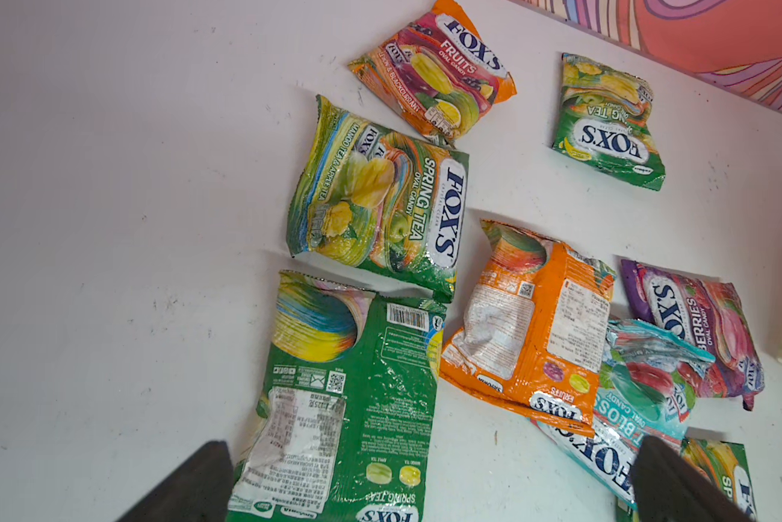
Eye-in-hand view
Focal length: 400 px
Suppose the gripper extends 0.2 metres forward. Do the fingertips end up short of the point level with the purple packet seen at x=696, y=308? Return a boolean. true
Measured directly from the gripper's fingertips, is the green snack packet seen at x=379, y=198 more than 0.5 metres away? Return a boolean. false
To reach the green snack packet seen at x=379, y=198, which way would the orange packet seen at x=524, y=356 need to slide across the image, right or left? left
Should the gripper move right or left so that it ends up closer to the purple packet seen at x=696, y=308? right
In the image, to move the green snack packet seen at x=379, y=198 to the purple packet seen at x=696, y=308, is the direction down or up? down
